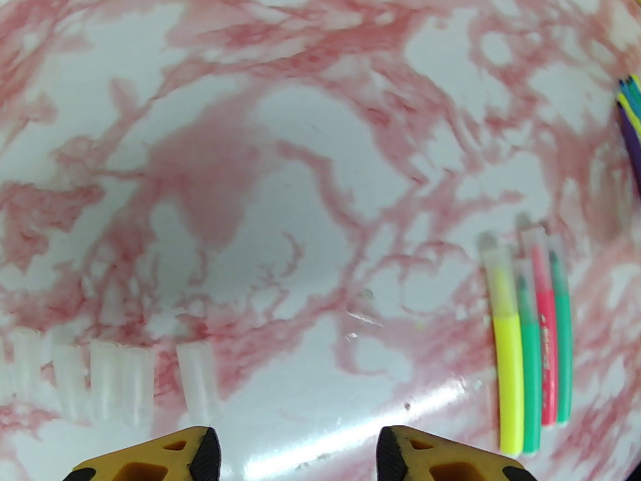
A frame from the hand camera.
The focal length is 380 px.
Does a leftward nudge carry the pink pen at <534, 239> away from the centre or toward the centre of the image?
Toward the centre
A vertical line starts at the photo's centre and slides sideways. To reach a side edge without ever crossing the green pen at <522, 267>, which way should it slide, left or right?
Left
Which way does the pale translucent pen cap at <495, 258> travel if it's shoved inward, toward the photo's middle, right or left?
Left
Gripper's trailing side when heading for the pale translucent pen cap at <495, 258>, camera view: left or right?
Left
